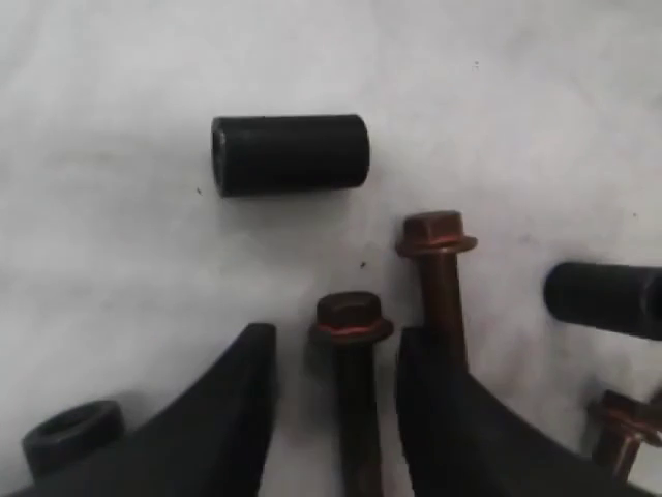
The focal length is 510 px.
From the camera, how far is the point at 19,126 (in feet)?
0.34

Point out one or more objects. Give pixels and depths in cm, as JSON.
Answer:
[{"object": "copper bolt", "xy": [353, 405], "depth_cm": 11.3}, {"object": "black sleeve", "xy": [290, 154], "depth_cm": 10.4}]

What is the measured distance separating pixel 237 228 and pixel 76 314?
3.7 centimetres

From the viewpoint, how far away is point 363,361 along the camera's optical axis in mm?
112

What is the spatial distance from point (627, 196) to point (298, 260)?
0.326ft

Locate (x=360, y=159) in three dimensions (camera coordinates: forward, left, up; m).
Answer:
(0.106, -0.006, 0.014)

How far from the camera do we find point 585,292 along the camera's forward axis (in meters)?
0.13

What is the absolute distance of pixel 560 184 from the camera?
142 mm

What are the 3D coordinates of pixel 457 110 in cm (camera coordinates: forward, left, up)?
(13.3, -3.3, 3.0)

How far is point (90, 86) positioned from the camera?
10.7cm

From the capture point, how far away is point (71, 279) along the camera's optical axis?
0.10m

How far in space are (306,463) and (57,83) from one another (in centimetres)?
9.9

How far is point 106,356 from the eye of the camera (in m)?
0.11

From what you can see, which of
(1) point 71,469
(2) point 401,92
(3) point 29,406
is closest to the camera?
(1) point 71,469

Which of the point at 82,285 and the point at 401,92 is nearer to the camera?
the point at 82,285

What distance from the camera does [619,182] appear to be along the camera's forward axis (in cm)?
14.8

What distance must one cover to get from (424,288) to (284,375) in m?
0.04

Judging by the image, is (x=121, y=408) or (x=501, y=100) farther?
(x=501, y=100)
